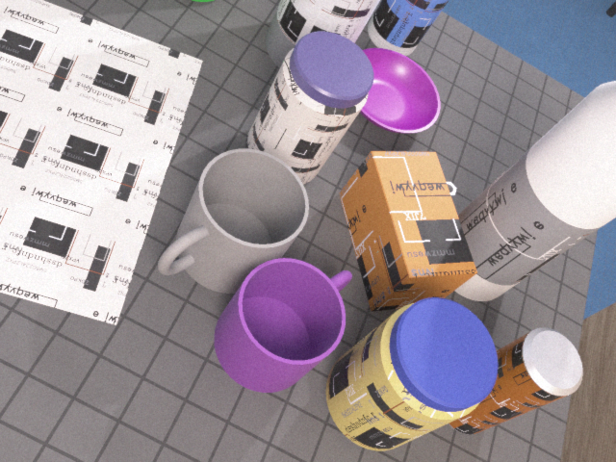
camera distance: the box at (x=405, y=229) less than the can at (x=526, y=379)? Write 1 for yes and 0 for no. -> 0
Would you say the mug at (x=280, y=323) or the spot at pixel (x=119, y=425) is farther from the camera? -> mug at (x=280, y=323)
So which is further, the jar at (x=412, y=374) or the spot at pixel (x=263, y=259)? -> spot at pixel (x=263, y=259)
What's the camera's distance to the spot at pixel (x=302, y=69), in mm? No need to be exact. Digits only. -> 568
